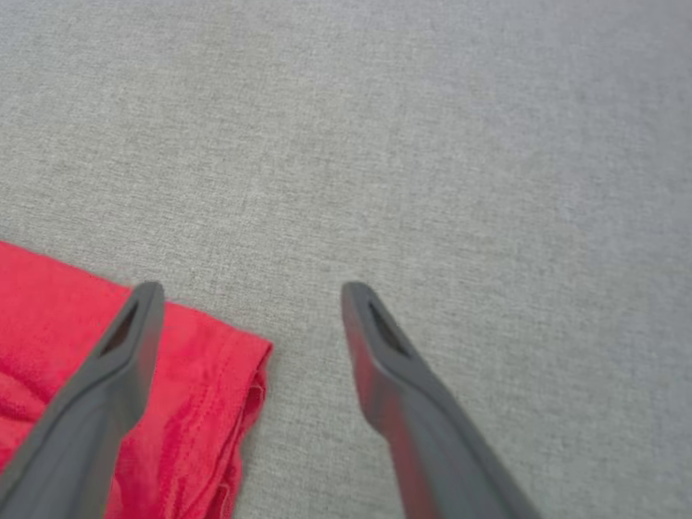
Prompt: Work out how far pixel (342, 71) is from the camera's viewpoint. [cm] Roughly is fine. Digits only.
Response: 27

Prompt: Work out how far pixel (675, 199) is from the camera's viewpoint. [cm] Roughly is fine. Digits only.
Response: 25

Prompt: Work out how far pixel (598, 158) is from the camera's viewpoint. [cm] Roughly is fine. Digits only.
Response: 26

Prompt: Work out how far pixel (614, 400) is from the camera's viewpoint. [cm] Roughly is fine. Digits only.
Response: 21

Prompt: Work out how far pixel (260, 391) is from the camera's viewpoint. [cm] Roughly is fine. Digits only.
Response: 19

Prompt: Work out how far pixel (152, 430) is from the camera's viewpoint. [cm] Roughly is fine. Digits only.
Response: 17

